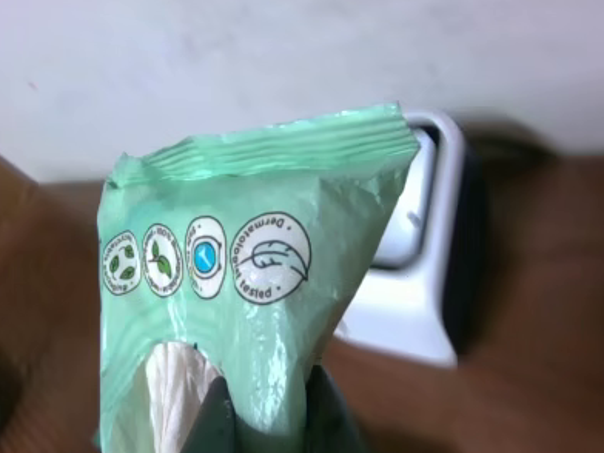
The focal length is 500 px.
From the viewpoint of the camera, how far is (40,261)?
0.670 metres

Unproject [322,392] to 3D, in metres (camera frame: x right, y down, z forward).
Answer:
(0.003, 0.026, 0.078)

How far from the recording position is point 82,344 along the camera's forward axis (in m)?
0.493

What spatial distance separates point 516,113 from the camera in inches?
12.42

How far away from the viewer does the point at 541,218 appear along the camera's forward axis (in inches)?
12.23

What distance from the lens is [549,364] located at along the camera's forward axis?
0.855 feet

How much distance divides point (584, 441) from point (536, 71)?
7.40 inches

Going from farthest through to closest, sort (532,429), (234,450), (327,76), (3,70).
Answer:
1. (3,70)
2. (327,76)
3. (532,429)
4. (234,450)

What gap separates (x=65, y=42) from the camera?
1.463 ft

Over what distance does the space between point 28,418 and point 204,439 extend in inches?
19.84

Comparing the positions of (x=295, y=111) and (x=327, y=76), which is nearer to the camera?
(x=327, y=76)

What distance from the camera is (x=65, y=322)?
0.535 m

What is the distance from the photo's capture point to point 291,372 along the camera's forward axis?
0.075m

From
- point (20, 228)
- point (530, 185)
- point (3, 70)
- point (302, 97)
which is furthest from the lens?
point (20, 228)

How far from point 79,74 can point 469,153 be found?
39.2 cm

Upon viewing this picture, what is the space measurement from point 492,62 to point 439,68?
0.098 feet

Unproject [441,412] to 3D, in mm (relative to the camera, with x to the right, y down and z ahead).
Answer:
(74, 99, 273)

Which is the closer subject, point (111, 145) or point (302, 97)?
point (302, 97)

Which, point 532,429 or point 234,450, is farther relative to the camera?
point 532,429

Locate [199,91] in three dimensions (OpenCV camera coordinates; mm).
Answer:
(-89, -116, 425)

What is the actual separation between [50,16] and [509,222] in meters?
0.405

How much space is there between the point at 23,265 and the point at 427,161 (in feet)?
2.103

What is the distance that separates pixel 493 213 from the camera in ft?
1.083
